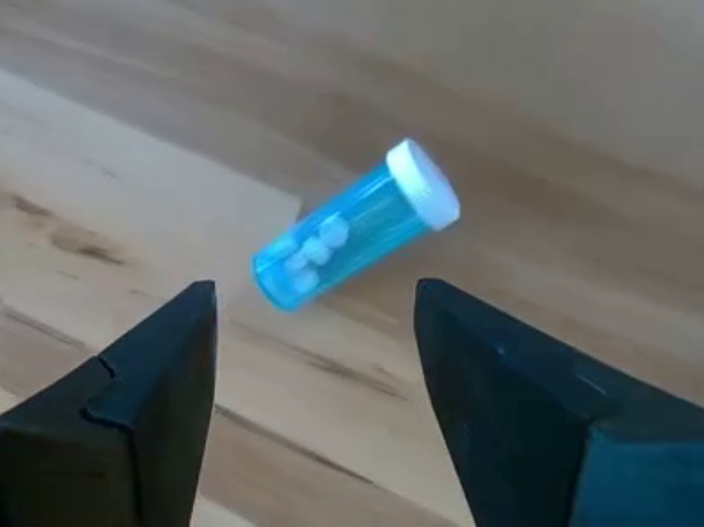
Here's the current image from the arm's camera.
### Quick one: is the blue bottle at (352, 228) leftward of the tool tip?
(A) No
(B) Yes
(A) No

